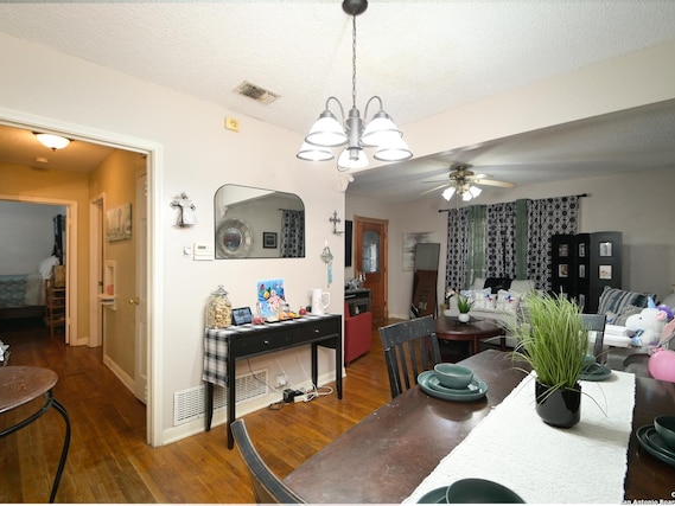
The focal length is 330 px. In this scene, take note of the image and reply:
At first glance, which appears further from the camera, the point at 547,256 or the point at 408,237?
the point at 408,237

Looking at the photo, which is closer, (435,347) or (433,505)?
(433,505)

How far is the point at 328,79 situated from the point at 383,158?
3.09 feet

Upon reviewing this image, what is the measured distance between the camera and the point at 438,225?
6.44 meters

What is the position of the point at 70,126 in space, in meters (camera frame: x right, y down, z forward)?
(-1.55, -0.74, 1.96)

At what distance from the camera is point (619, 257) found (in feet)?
13.9

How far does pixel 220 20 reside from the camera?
1.67 m

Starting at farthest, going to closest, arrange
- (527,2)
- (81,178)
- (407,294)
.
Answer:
(407,294) > (81,178) > (527,2)

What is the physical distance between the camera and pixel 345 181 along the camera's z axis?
3439 mm

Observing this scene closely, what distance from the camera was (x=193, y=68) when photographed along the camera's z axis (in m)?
2.08

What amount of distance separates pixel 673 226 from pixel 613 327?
9.14 ft

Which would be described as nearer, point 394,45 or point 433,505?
point 433,505

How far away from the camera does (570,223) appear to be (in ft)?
16.1

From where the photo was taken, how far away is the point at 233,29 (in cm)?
173

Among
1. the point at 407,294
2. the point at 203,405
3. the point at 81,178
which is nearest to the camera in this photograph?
the point at 203,405

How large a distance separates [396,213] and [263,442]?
18.1 feet

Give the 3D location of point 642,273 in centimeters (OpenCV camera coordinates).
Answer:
(412, 27, 444)

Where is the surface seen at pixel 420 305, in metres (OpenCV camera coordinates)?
(1.63, 1.02, 6.48)

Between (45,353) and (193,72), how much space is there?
422cm

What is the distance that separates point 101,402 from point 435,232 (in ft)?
18.3

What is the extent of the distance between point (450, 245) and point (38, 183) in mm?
6291

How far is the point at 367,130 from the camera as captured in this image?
1.42 m

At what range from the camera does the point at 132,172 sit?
3.25 m
